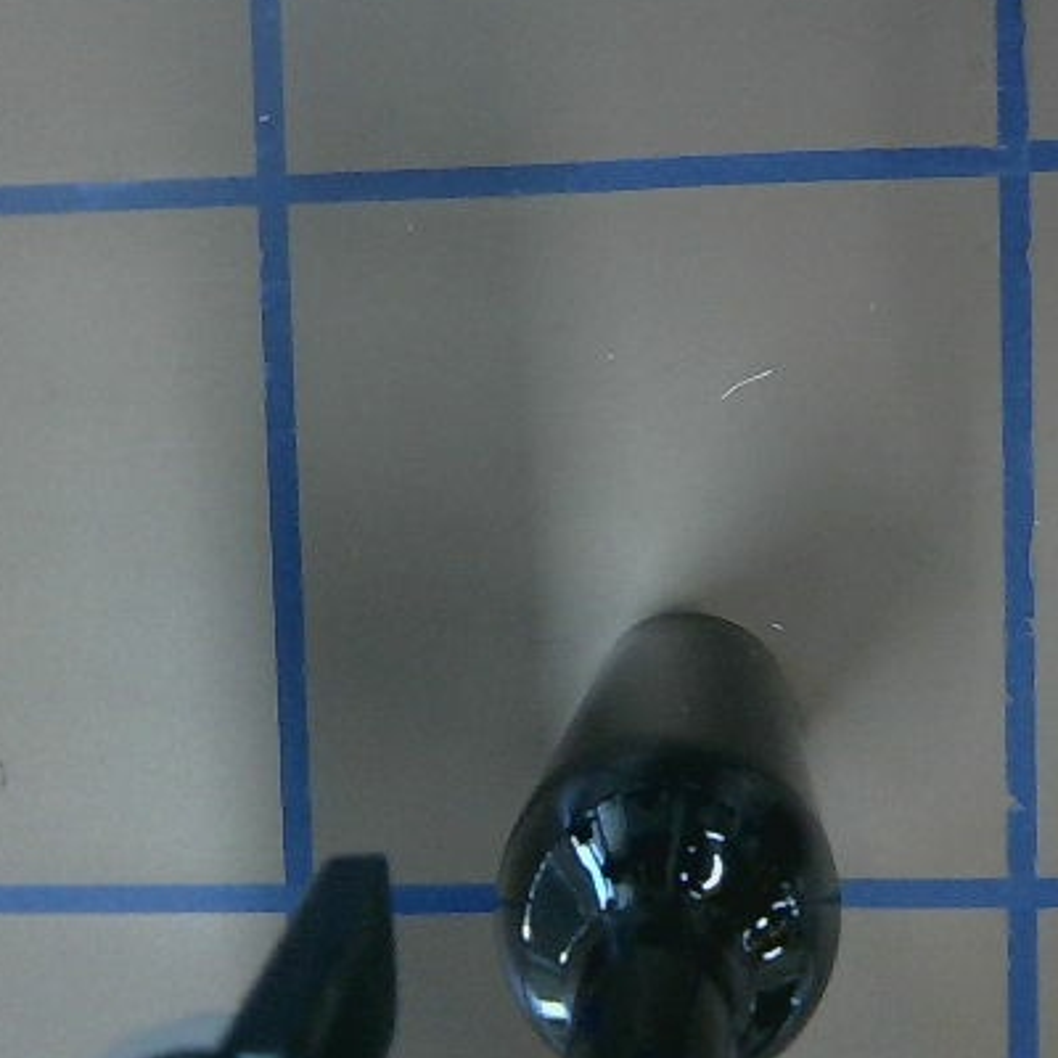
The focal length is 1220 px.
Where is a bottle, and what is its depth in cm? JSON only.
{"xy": [667, 874], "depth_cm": 23.2}
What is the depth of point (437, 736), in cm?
40.8
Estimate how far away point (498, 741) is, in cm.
40.7
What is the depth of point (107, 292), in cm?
40.7
